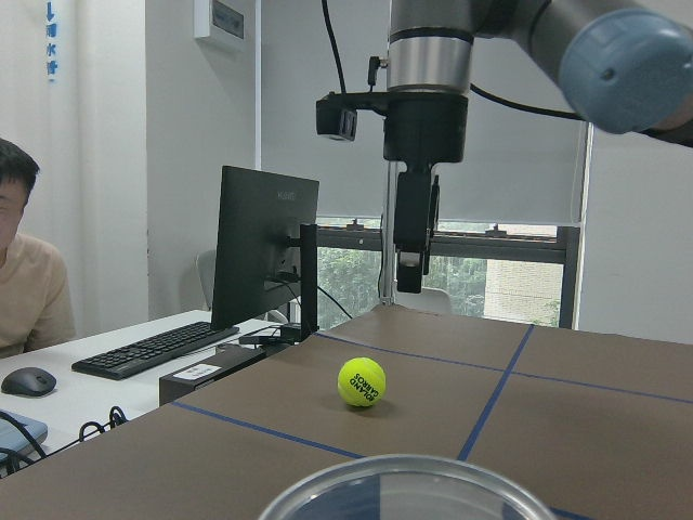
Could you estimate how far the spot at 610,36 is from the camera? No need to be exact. 35 centimetres
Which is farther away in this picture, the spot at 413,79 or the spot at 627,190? the spot at 627,190
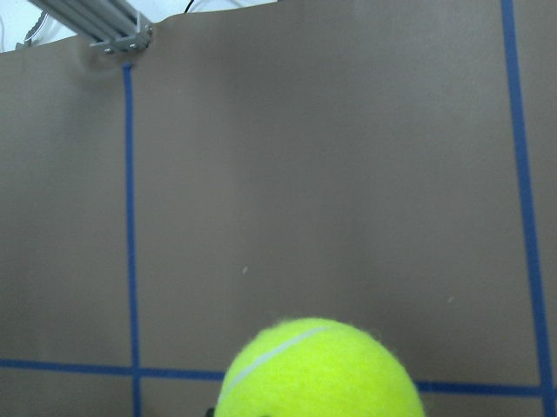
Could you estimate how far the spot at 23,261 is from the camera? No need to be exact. 48 centimetres
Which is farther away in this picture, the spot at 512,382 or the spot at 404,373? the spot at 512,382
